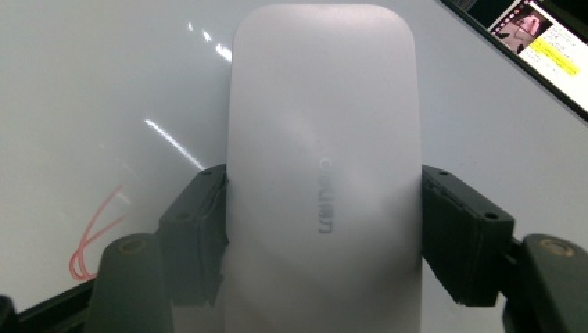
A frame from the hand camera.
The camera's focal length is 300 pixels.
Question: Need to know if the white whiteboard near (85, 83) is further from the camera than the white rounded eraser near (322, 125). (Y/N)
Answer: Y.

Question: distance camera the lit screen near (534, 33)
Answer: I'd say 122.1 centimeters.

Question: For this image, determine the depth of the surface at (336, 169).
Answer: The camera is 8.9 centimeters from the surface at (336, 169).

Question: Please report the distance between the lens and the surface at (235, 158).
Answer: Roughly 9.0 centimeters.

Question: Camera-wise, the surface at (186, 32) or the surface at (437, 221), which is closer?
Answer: The nearer one is the surface at (437, 221).

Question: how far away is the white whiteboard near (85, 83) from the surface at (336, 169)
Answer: Around 10.9 centimeters, point to point.

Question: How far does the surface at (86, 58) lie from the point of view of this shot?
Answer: Close to 12.4 centimeters.

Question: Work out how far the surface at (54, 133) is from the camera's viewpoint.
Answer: It's roughly 12.0 centimeters from the lens.

